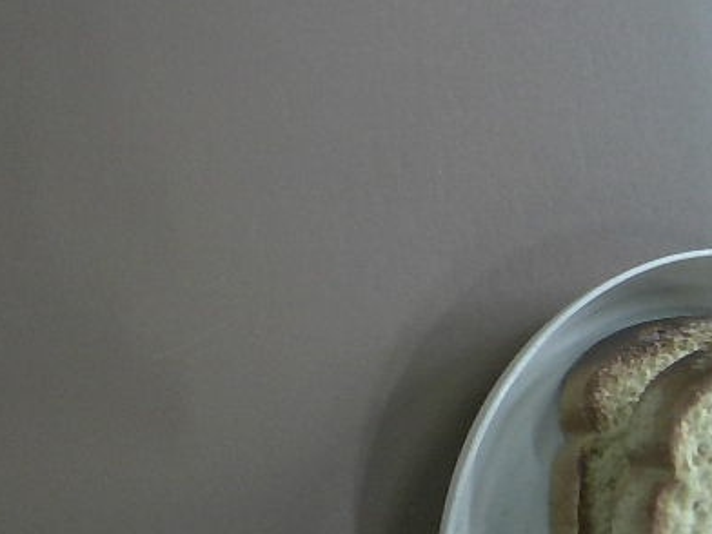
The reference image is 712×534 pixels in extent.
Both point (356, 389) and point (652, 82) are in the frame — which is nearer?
point (356, 389)

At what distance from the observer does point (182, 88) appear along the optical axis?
9.56 inches

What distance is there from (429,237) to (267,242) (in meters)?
0.05

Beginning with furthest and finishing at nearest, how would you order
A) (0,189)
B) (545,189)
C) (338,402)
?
(545,189) → (338,402) → (0,189)

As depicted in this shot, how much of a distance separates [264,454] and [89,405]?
0.05m

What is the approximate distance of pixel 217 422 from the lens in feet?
0.80

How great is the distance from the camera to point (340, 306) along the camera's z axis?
0.843 ft

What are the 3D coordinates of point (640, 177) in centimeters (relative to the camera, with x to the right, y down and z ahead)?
(9.7, -3.1, 29.4)

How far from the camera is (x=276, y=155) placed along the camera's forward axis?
0.25 metres

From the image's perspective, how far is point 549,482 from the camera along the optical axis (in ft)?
0.89

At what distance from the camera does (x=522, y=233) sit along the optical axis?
0.913ft

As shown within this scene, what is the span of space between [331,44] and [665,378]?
137mm

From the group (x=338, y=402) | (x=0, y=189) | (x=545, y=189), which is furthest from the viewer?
(x=545, y=189)

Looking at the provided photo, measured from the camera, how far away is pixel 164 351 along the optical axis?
0.24 metres

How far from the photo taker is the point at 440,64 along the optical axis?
27.0 centimetres

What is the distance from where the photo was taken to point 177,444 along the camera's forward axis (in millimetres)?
240

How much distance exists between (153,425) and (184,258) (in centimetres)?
4.8

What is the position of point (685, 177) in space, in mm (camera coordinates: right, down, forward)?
(115, -32, 300)

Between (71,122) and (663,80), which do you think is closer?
(71,122)

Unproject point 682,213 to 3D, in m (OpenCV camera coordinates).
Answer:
(0.113, -0.019, 0.299)

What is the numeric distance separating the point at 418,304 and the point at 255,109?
3.08 inches

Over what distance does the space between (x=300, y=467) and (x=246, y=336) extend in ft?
0.14

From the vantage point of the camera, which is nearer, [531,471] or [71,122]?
[71,122]
